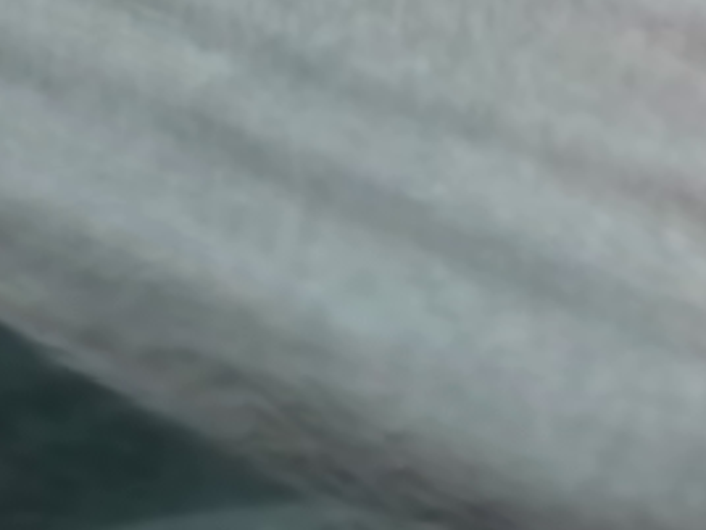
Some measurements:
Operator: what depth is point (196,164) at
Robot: about 453 mm
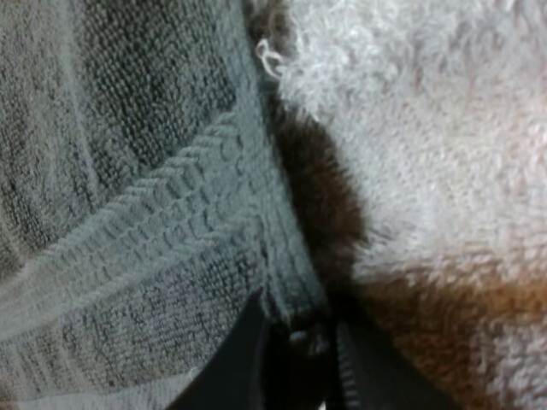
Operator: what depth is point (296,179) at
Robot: about 114 mm
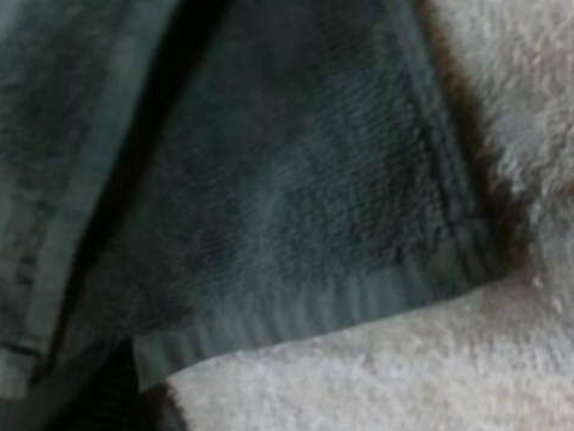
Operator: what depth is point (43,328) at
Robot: about 234 mm
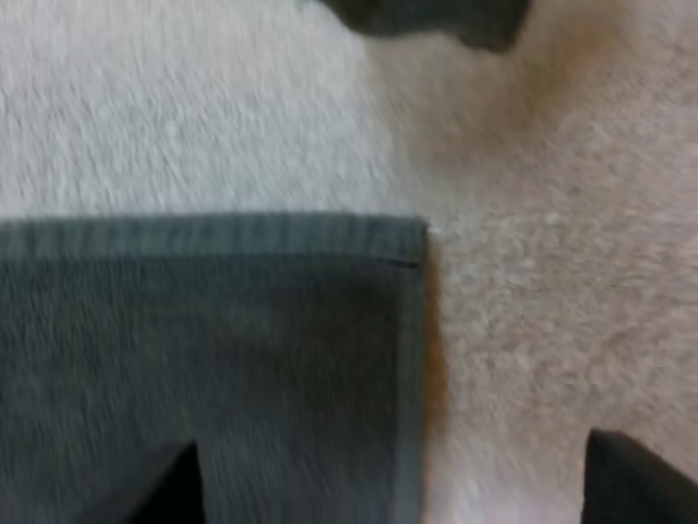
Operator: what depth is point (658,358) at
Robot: about 220 mm
